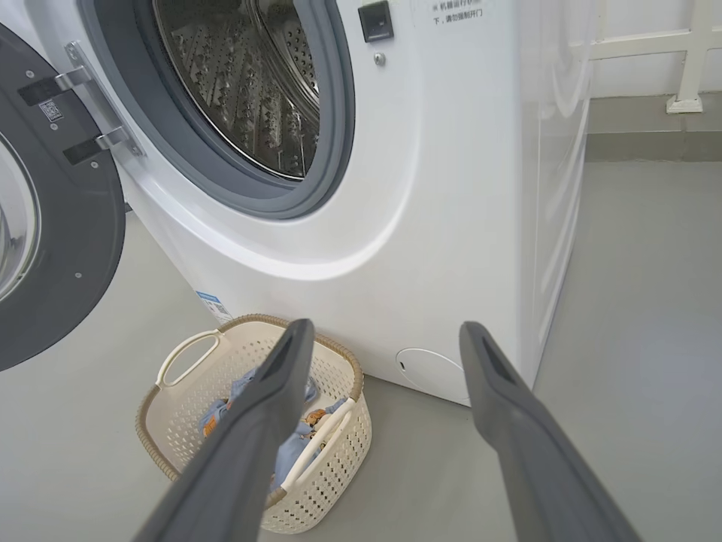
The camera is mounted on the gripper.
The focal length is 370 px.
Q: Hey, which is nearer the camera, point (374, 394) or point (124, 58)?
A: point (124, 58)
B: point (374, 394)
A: A
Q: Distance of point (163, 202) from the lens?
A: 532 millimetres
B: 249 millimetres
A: A
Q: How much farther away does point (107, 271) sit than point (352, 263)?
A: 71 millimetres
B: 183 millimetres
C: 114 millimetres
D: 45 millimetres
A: C
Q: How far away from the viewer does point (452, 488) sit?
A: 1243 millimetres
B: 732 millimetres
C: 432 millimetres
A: C
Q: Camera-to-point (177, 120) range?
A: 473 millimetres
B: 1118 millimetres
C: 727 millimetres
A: A
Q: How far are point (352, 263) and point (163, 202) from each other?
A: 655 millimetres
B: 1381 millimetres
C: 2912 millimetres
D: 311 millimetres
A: D
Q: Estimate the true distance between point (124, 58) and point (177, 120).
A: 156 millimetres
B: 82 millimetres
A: B
